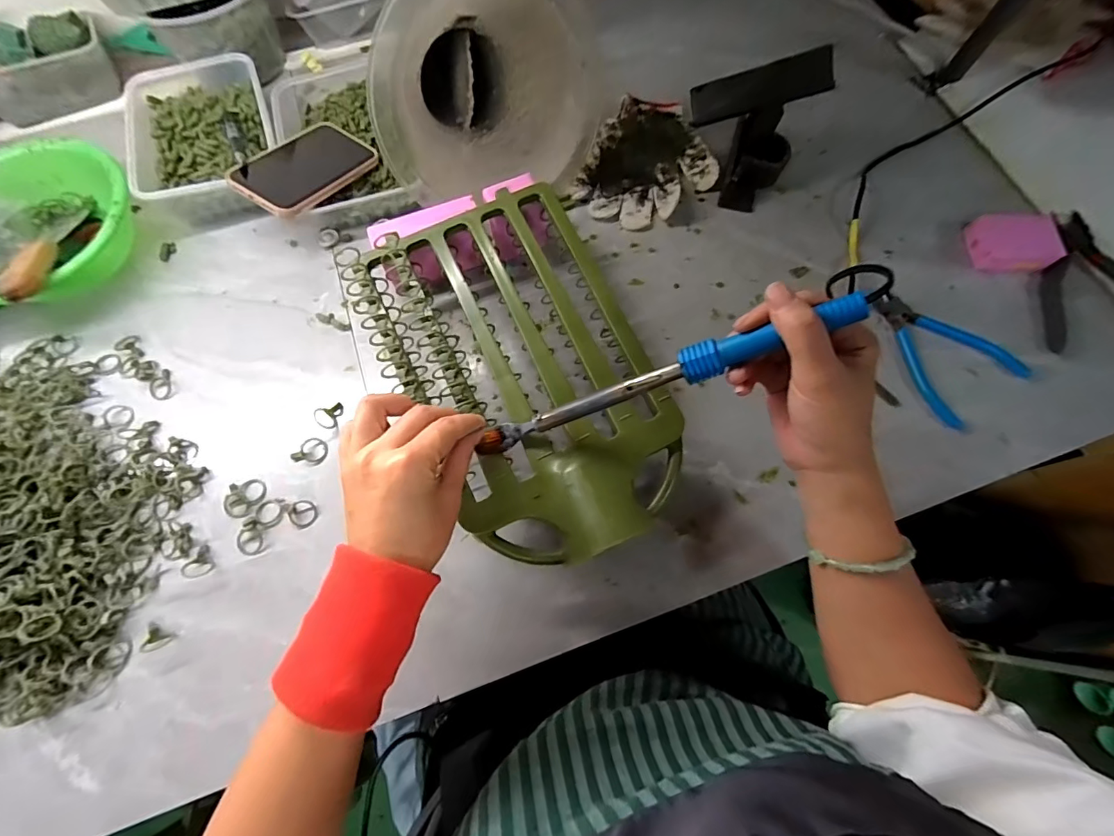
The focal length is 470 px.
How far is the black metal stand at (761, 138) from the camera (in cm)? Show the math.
Opposite edges: (690, 122), (834, 76)
Physical size parallel to the image plane: about 16.5 cm
Size in pixels = sqrt((834 - 690)^2 + (122 - 76)^2) = 151 px
Distance = focal length * physical size / size in pixels = 470 * 16.5 / 151 = 51.4 cm
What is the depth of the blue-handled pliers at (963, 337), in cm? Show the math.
Opposite edges: (877, 305), (1031, 373)
Physical size parallel to the image plane: about 16.5 cm
Size in pixels = sqrt((1031 - 877)^2 + (373 - 305)^2) = 168 px
Distance = focal length * physical size / size in pixels = 470 * 16.5 / 168 = 46.2 cm
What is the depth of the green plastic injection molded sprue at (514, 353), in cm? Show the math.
Opposite edges: (425, 228), (611, 548)
Physical size parallel to the image plane: about 31.9 cm
Size in pixels = sqrt((611 - 425)^2 + (548 - 228)^2) = 370 px
Distance = focal length * physical size / size in pixels = 470 * 31.9 / 370 = 40.5 cm
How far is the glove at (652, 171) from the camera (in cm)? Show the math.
Opposite edges: (680, 107), (618, 223)
Physical size parallel to the image plane: about 15.8 cm
Size in pixels = sqrt((680 - 618)^2 + (223 - 107)^2) = 132 px
Distance = focal length * physical size / size in pixels = 470 * 15.8 / 132 = 56.3 cm
